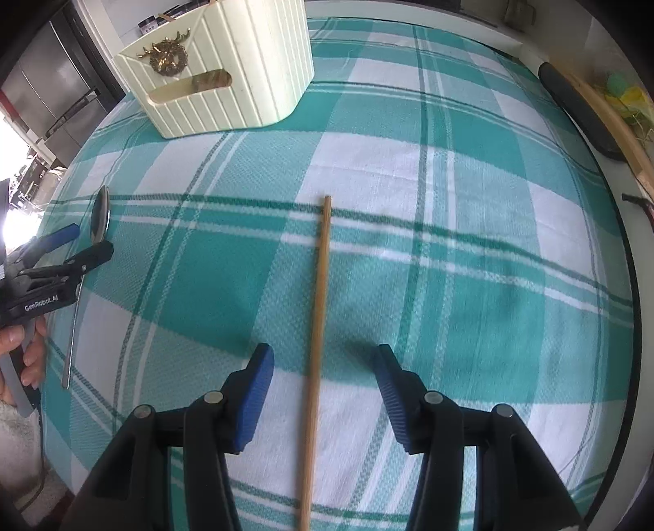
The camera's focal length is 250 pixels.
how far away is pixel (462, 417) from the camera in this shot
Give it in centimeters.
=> around 6.3cm
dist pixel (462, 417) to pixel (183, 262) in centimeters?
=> around 17.3cm
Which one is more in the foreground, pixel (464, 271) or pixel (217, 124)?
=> pixel (464, 271)
